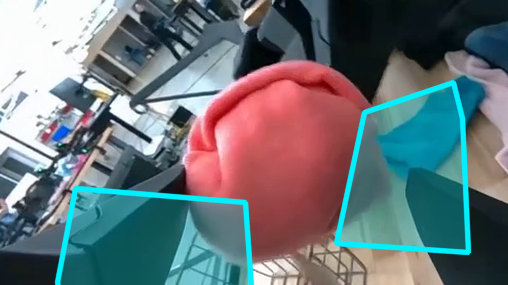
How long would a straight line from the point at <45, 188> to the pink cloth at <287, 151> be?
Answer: 4.10 m.
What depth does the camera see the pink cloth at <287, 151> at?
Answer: 0.09 m.
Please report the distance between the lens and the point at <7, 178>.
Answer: 3.87 m.
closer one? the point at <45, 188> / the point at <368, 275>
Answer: The point at <368, 275>.
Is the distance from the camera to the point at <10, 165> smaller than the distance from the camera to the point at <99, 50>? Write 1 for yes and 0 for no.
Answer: 1
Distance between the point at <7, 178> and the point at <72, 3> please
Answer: 2.50 m.
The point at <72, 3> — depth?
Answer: 4.72 m.
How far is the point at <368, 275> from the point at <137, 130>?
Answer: 4.20 m.
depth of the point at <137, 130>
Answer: 4.25 m.
